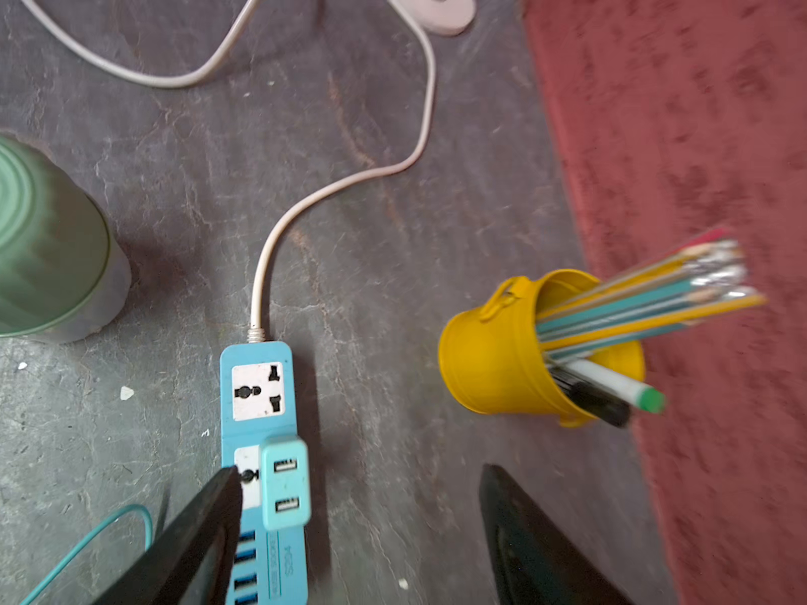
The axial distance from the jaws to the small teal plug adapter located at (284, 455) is 2.7 inches.
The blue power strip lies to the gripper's left.
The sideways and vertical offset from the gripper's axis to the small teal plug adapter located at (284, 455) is 1.7 inches left and 2.7 inches down.
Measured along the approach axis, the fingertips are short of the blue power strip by 5.0 inches.
